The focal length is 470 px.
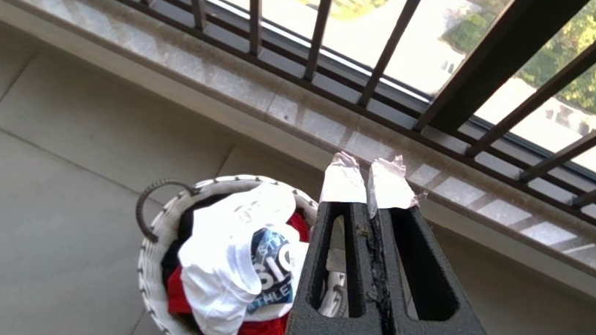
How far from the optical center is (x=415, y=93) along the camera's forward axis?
86.0 centimetres

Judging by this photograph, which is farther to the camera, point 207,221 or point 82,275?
point 82,275

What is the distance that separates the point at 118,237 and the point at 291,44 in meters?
0.567

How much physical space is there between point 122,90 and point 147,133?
0.381 ft

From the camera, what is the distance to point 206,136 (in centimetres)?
108.6

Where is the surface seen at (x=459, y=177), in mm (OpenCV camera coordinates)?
(311, 20, 890)

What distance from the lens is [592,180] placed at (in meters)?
0.844

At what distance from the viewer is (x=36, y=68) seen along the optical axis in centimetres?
109.4

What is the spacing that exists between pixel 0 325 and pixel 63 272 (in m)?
0.168

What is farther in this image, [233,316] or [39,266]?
[39,266]

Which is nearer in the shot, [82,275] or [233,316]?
[233,316]

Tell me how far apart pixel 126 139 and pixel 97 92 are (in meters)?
0.126

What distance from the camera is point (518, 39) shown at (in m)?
0.617

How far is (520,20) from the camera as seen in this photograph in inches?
23.13

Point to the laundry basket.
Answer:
(150,271)

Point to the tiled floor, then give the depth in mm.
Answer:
[1,218], 1049 mm

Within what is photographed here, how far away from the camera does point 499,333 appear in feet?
3.572

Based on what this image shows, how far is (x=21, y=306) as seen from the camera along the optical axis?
1.027 metres

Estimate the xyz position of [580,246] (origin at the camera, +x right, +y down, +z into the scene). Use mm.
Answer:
(560, 156, 892)
